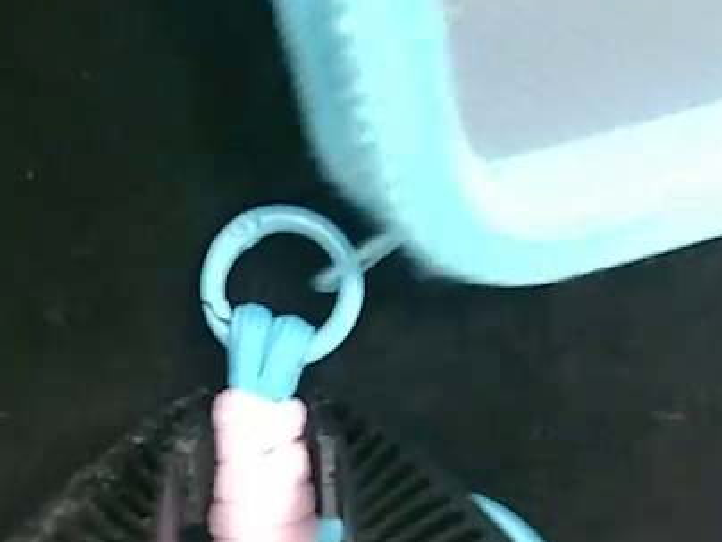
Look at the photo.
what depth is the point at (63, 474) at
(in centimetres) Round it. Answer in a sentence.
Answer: The distance from the camera to the point at (63, 474) is 13 centimetres.
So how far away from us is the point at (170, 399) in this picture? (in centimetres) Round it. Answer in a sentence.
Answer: The distance from the camera to the point at (170, 399) is 13 centimetres.
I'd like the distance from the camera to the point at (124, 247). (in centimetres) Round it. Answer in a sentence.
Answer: The point at (124, 247) lies at roughly 12 centimetres from the camera.
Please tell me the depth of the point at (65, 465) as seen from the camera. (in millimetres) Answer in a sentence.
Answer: The estimated depth of the point at (65, 465) from the camera is 131 millimetres.
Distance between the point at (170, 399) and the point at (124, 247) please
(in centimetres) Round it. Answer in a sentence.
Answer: The actual distance between the point at (170, 399) and the point at (124, 247) is close to 3 centimetres.
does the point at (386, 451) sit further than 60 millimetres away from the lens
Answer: Yes
